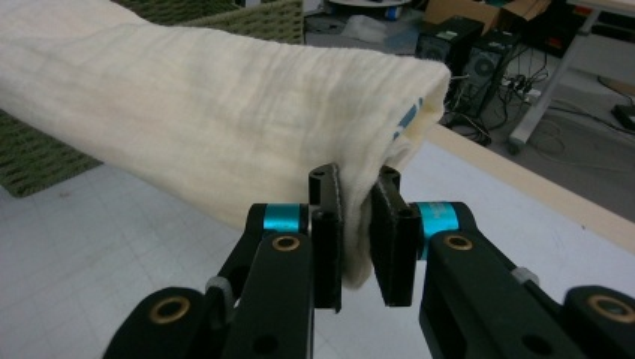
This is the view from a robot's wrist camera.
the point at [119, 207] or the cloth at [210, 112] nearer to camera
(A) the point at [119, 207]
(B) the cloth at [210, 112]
(B)
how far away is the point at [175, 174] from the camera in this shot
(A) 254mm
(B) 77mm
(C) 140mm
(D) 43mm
(C)
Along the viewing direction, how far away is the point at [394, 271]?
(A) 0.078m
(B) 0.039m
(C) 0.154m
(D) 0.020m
(A)
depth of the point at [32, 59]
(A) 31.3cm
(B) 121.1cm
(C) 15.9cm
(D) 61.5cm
(C)
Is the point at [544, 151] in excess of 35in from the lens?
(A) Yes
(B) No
(A)
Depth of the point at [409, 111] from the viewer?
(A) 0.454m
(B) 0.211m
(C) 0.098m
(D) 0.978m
(C)
